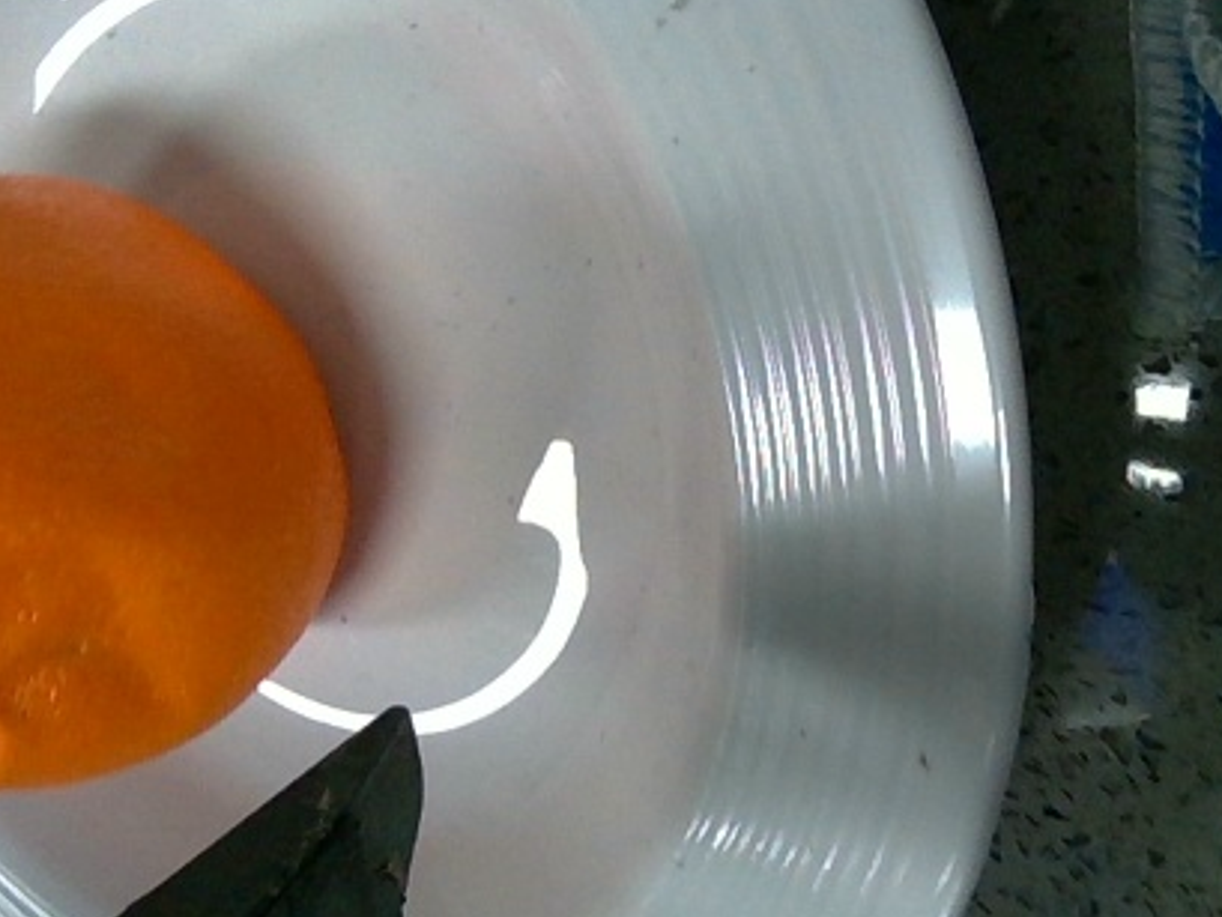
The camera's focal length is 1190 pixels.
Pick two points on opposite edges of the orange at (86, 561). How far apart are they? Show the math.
Physical size ≈ 6.7 cm
Edge pixels: (86, 186), (86, 775)
Apparent size = 775 - 186 = 589 px
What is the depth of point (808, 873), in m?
0.119
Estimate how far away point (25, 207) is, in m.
0.129
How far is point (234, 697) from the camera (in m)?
0.138
